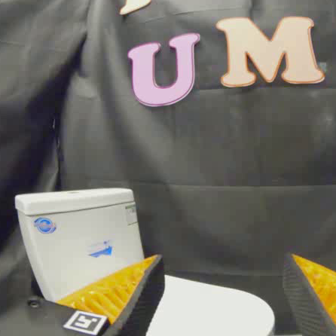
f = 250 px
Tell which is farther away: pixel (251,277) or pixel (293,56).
Pixel (251,277)
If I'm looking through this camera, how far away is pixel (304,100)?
66.6 cm
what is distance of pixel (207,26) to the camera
74.0 cm
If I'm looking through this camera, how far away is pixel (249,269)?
75.4 cm
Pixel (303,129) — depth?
68.2 cm
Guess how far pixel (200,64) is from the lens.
77.3 cm
